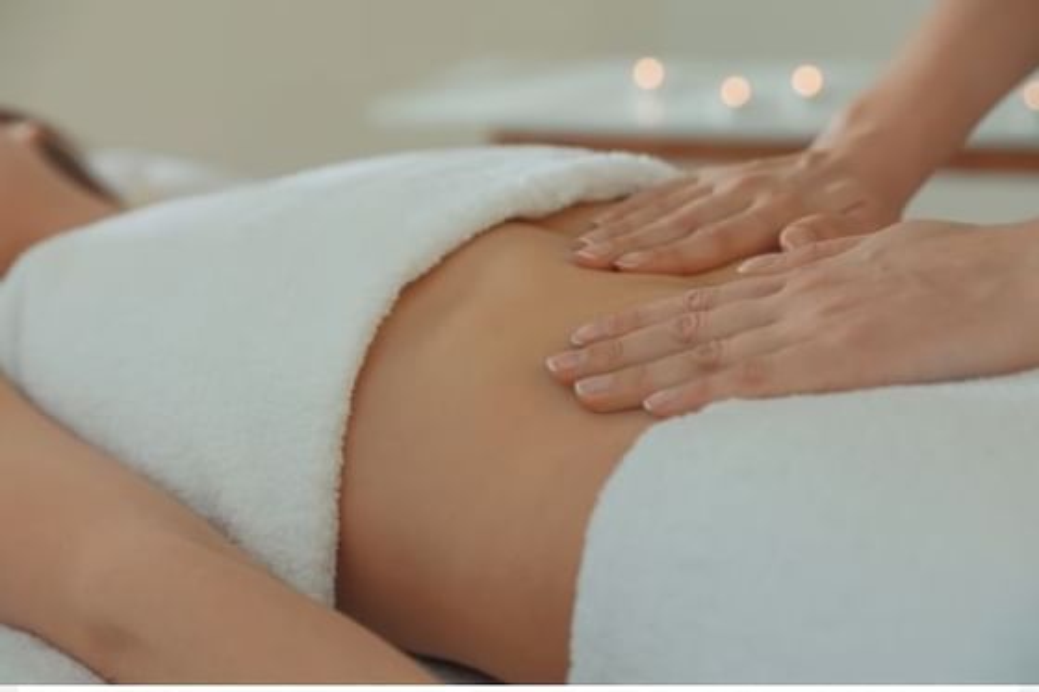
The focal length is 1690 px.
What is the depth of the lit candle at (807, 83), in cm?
308.8
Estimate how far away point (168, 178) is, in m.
2.357
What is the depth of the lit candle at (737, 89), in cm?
306.6
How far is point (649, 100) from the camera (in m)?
3.219
